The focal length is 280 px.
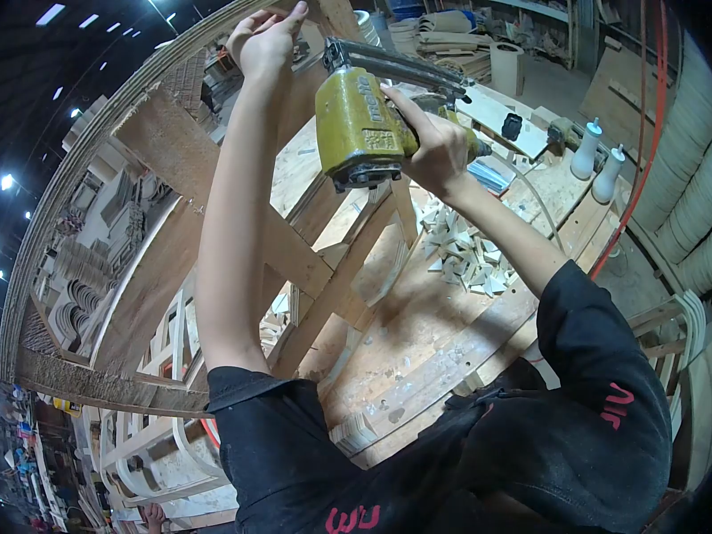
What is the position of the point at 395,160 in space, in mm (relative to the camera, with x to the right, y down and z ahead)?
(34, -88, 215)

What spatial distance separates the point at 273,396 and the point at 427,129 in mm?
271

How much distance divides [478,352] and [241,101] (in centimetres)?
56.5

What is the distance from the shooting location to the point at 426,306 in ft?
2.075

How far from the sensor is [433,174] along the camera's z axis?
26.3 centimetres

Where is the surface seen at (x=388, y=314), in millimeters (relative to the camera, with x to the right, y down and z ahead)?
(78, 113, 646)

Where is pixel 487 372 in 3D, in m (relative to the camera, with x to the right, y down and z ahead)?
(0.289, 0.227, 0.518)

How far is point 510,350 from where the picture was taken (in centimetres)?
52.5

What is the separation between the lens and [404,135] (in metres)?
0.236

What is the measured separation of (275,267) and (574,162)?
796 millimetres

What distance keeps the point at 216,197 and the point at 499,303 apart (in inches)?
21.98

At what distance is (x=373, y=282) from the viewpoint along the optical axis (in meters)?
0.693

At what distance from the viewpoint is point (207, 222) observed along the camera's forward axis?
186 mm

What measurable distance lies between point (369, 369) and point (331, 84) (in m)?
0.569

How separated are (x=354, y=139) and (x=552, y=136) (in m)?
0.787

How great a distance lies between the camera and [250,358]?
20.6 cm

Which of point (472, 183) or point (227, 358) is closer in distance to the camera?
point (227, 358)

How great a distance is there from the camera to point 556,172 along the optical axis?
1.923 feet

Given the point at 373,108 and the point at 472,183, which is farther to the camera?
the point at 472,183

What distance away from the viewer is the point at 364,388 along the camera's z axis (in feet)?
1.929
